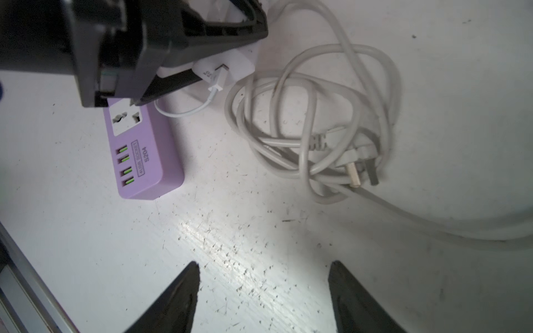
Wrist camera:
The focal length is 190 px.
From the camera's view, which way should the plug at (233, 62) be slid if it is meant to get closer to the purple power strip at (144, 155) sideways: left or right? left
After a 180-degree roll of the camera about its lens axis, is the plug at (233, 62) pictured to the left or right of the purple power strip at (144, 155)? left
